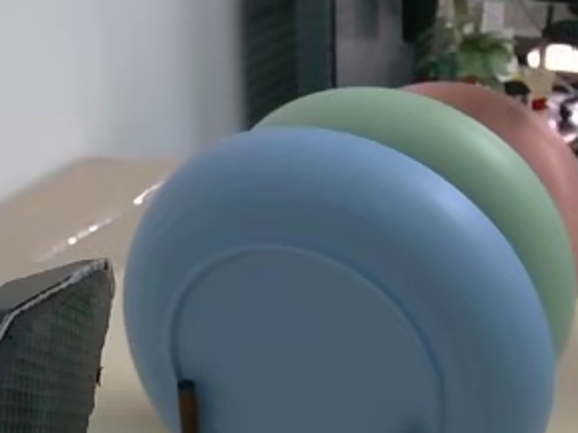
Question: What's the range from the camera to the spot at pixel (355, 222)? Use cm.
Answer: 27.2

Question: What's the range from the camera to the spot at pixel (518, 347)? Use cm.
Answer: 26.4

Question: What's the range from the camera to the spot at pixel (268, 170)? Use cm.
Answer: 27.9

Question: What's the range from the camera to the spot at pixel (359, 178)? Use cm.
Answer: 27.1

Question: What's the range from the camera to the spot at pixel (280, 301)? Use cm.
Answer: 28.9

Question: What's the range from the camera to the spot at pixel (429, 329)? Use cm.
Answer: 26.9

